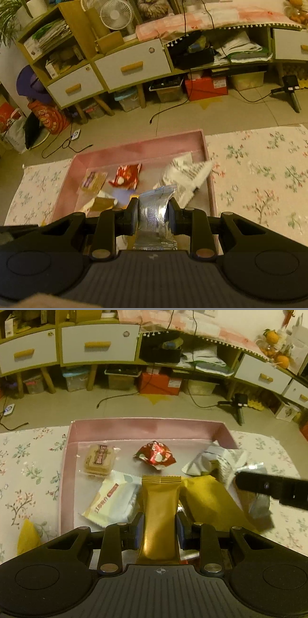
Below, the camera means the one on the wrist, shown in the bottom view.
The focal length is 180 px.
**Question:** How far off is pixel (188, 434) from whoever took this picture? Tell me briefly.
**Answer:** Close to 309mm.

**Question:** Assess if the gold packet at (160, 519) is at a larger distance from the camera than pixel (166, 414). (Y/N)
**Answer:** N

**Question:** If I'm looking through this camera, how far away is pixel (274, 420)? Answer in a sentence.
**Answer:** I'd say 1143mm.

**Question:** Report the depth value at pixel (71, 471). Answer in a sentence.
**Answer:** It's about 219mm away.

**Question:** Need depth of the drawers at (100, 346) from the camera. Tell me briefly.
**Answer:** Roughly 684mm from the viewpoint.

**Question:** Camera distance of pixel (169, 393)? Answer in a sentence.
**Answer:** I'd say 988mm.

